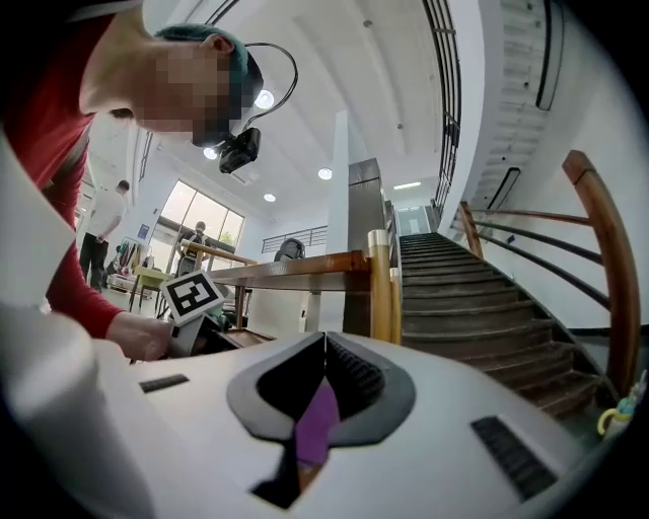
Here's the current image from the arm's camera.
How far does the camera sit from pixel (448,161)? Tell me briefly.
2.01 meters from the camera.
Estimate how far from the lens the staircase at (466,294) is. Tell me briefly.
Roughly 0.87 meters from the viewpoint.
Find the distance between pixel (377,358) and the camera. Tell me briefly.
0.07 meters or so.
how far away is pixel (298,226) from the camera in this shot
Tell me briefly.
Somewhere near 5.38 meters.
Distance of pixel (410,146) from the lens? Answer in a sentence.
I'd estimate 3.54 meters.
For pixel (234,200) and pixel (354,326), whose distance to the camera is larger? Answer in a sentence.
The more distant is pixel (234,200).
I'd like to know the distance between pixel (448,161) and the staircase at (466,294). Tell me briefly.
Just about 2.53 meters.
